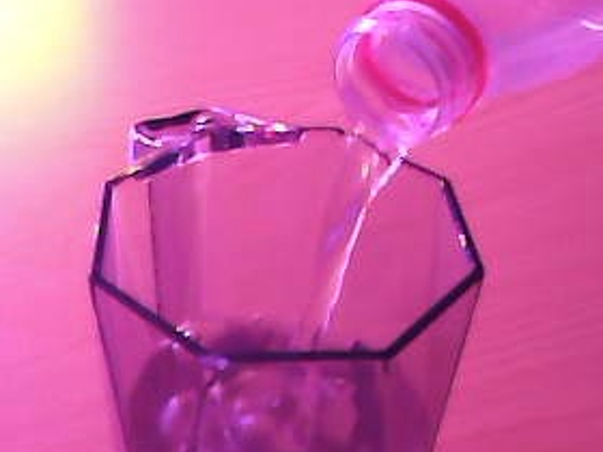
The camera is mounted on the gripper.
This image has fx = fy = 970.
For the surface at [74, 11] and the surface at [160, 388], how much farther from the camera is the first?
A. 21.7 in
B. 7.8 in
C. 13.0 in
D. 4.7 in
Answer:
C
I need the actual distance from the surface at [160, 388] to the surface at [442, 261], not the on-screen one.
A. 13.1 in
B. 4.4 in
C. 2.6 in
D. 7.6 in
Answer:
C
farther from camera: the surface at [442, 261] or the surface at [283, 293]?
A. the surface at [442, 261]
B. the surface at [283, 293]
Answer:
B
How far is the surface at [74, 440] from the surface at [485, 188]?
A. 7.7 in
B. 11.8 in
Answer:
A
